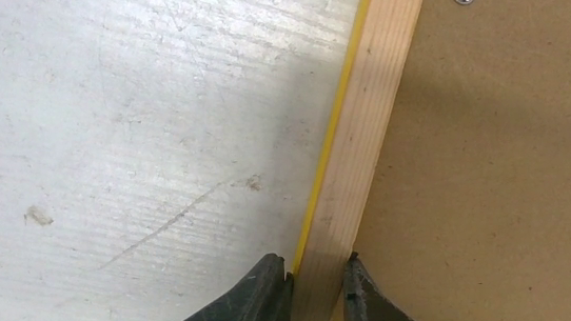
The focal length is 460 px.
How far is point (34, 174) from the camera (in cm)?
14.5
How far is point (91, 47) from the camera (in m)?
0.138
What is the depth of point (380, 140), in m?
0.134
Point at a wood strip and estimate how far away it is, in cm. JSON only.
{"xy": [334, 235], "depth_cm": 13.8}
